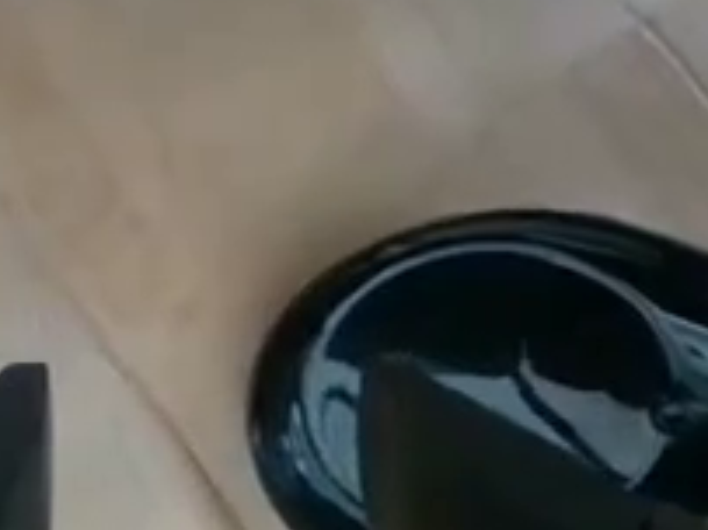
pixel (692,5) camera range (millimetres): 129
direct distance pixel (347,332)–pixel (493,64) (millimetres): 33
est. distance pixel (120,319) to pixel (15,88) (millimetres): 30
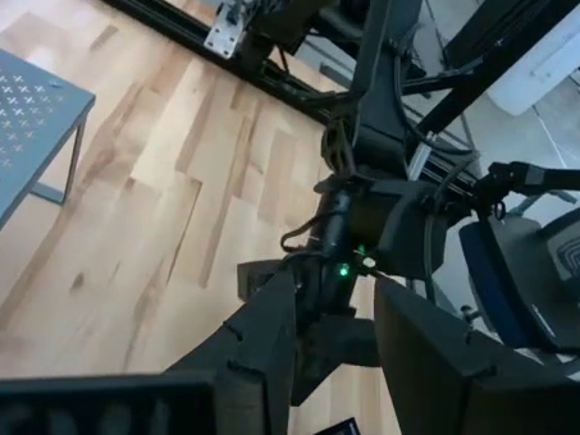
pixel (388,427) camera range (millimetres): 506
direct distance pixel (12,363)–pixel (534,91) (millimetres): 4472
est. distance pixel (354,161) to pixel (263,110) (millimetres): 421
